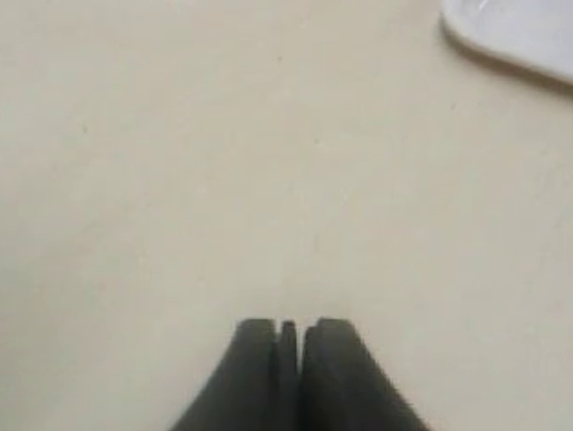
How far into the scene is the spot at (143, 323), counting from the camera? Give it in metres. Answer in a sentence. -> In this image, the depth of the spot at (143, 323) is roughly 0.246 m.
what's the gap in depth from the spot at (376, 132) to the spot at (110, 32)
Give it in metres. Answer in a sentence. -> The spot at (110, 32) sits deeper in the scene than the spot at (376, 132), by 0.052 m.
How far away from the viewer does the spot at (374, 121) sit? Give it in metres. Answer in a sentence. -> Looking through the camera, the spot at (374, 121) is about 0.303 m away.
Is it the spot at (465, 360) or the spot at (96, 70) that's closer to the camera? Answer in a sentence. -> The nearer to the camera, of the spot at (465, 360) and the spot at (96, 70), is the spot at (465, 360).
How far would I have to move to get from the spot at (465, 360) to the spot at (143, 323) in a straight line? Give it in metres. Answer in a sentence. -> Going straight from the spot at (465, 360) to the spot at (143, 323) covers 0.086 m.
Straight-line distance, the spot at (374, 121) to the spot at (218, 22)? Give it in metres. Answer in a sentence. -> distance from the spot at (374, 121) to the spot at (218, 22) is roughly 0.086 m
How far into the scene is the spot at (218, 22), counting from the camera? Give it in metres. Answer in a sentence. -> The camera is separated from the spot at (218, 22) by 0.351 m.
